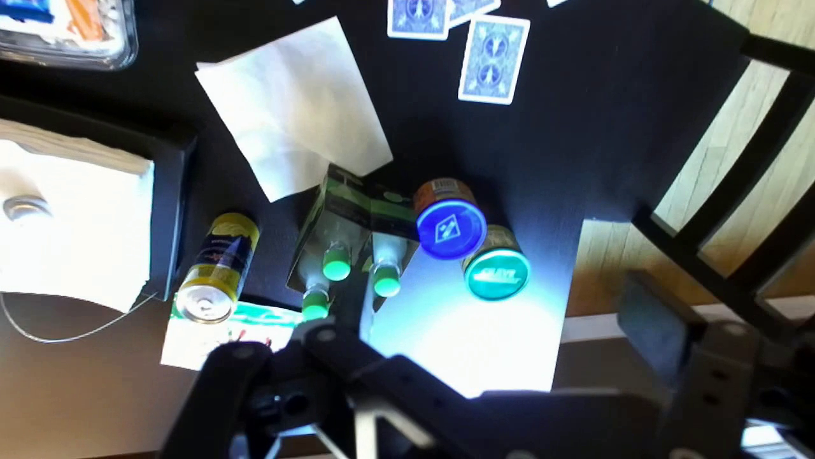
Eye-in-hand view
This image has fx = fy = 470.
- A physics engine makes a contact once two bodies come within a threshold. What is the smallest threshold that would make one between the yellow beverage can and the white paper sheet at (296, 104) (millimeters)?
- about 32 millimetres
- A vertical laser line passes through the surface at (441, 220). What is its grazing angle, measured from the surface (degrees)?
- about 82°
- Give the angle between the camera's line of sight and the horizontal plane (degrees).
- about 57°
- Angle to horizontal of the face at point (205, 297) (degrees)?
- about 3°
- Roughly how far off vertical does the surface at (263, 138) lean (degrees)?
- about 88°
